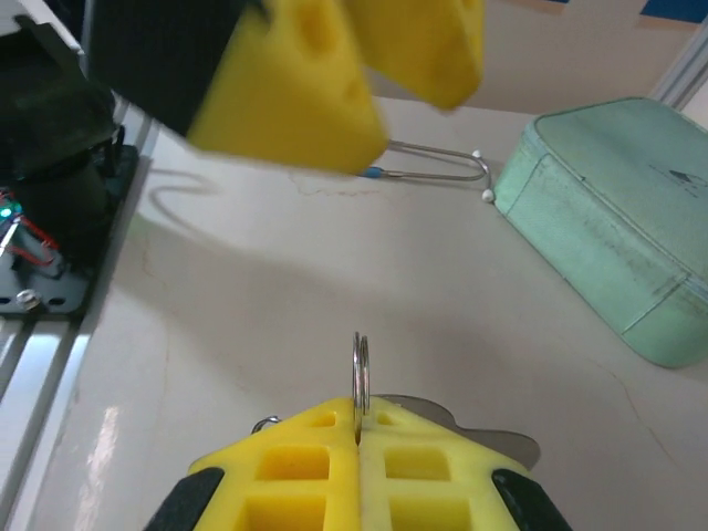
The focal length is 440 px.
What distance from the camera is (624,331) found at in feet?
1.226

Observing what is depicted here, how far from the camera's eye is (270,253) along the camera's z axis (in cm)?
38.0

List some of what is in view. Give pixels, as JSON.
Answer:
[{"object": "keyring", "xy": [358, 366]}]

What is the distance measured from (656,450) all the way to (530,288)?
0.511ft

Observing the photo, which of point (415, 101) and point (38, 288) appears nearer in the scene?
point (38, 288)

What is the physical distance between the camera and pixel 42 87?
0.261 meters

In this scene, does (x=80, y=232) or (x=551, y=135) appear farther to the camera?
(x=551, y=135)

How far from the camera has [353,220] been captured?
16.65 inches

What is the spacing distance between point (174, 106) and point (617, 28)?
71.2cm

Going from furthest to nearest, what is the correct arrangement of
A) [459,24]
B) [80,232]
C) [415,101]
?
[415,101] > [80,232] > [459,24]

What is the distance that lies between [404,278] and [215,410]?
19.0cm

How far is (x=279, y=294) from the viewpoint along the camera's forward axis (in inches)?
13.97

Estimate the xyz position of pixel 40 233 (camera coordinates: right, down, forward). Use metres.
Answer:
(-0.237, -0.024, 0.328)

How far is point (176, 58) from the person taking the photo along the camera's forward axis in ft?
0.257

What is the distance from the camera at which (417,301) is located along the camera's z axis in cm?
37.3

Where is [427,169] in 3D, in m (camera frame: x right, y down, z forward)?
(0.086, -0.108, 0.492)

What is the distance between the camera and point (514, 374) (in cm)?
34.2

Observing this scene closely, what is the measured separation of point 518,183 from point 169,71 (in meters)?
0.407
